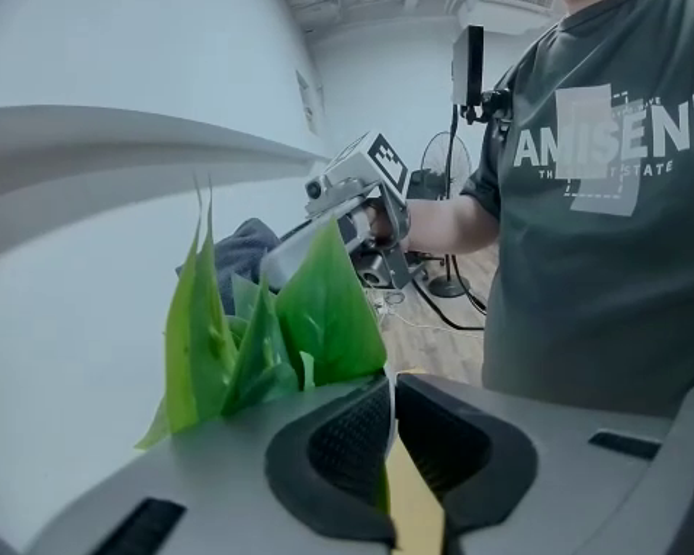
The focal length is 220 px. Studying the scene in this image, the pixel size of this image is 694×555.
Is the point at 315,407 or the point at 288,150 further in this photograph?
the point at 288,150

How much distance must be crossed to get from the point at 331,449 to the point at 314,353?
0.152ft

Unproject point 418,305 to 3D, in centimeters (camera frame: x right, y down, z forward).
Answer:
(62.3, 25.4, 183.0)

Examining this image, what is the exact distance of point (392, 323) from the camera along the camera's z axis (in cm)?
173.4

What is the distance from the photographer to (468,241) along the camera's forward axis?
0.973 feet

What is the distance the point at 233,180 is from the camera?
33.27 inches

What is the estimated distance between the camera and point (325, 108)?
2116 mm

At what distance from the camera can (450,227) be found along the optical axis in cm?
28.9

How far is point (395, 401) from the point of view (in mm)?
97

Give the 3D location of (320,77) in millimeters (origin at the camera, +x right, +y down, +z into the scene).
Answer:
(-406, -2238, 1975)

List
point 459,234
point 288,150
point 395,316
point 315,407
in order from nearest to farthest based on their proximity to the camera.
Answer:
point 315,407
point 459,234
point 288,150
point 395,316

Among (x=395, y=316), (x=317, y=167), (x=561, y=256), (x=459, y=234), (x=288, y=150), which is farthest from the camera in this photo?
(x=317, y=167)

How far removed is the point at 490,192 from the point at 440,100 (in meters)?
2.470

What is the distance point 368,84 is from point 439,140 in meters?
1.007

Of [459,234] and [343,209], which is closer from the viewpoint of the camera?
[343,209]

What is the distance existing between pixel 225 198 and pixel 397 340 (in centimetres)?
136.9

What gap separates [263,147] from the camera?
97.8 centimetres

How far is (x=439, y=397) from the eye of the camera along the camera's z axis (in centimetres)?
7.2

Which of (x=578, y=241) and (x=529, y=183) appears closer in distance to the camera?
(x=578, y=241)

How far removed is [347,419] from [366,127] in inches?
104.92

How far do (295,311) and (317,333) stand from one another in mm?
15

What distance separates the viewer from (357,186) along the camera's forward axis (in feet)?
0.588

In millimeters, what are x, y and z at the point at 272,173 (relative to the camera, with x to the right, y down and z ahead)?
(-450, -594, 1200)
